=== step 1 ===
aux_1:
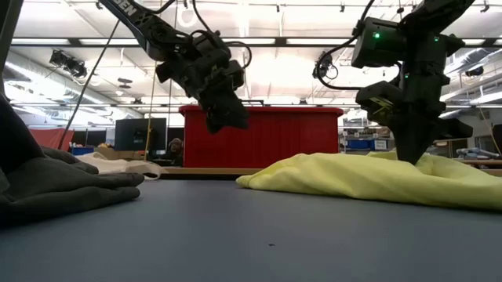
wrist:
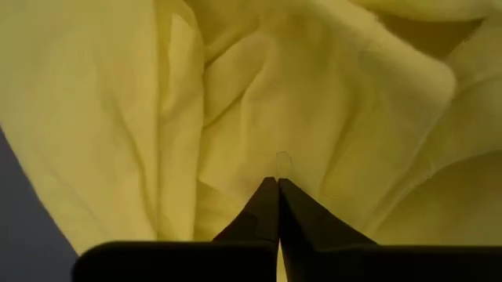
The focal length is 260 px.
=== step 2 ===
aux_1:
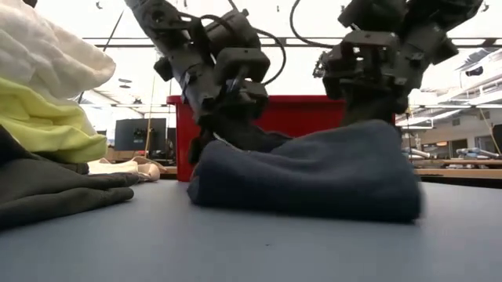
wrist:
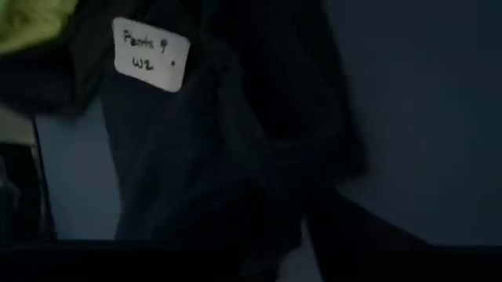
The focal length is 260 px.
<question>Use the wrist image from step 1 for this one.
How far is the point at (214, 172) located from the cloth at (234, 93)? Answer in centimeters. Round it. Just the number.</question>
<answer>4</answer>
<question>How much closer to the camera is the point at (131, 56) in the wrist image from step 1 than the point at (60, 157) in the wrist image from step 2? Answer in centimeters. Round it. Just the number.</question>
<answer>21</answer>
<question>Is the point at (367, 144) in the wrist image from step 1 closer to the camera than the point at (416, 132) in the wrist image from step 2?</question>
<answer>Yes</answer>
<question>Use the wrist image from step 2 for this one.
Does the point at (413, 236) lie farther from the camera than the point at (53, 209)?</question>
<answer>No</answer>
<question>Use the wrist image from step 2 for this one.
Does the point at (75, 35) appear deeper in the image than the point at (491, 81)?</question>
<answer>Yes</answer>
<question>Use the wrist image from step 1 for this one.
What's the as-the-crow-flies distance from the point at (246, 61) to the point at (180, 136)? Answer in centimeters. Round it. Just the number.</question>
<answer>5</answer>
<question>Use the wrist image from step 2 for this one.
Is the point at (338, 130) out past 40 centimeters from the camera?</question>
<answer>No</answer>
